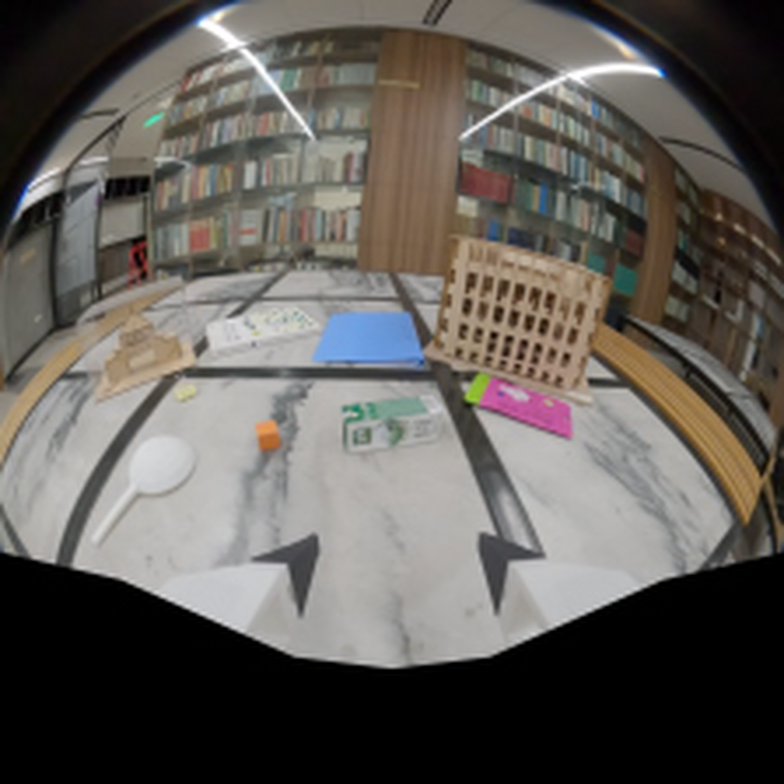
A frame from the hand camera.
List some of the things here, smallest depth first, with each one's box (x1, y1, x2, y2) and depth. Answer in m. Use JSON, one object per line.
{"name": "white paddle", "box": [91, 438, 196, 546], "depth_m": 0.306}
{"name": "orange cube", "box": [256, 420, 280, 452], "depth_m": 0.371}
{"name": "green and white box", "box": [343, 396, 444, 452], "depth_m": 0.386}
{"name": "pink booklet", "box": [480, 378, 574, 438], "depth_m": 0.531}
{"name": "wooden triangular stand", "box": [94, 315, 196, 402], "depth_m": 0.537}
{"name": "white patterned book", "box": [206, 308, 322, 357], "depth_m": 0.670}
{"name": "blue folder", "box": [315, 312, 424, 368], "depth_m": 0.711}

